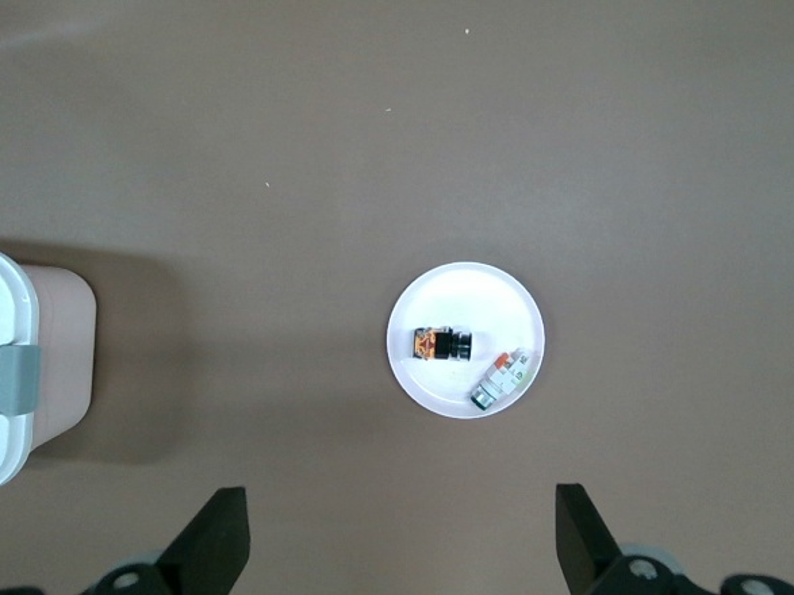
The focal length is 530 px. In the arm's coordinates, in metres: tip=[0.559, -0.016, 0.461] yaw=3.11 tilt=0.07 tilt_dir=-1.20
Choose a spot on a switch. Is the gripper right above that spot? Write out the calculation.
Switch: at (442, 345)
Spot straight below the gripper: (433, 335)
Offset right in the picture: about 0.010 m
Offset up in the picture: about -0.011 m
Picture right, in the arm's axes = (cos(yaw), sin(yaw)) = (cos(3.11), sin(3.11)) = (-1.000, 0.032)
Picture up, in the arm's axes = (-sin(yaw), cos(yaw)) = (-0.032, -1.000)
Move = offset right * picture right + offset up * picture up = 0.010 * (-1.000, 0.032) + (-0.011) * (-0.032, -1.000) = (-0.010, 0.011) m
New position = tip + move = (0.559, -0.016) + (-0.010, 0.011) = (0.549, -0.005) m
Length of the move = sqrt((-0.010)^2 + 0.011^2) = 0.015 m
Lined up (within 0.02 m)? 0.015 < 0.02, so yes
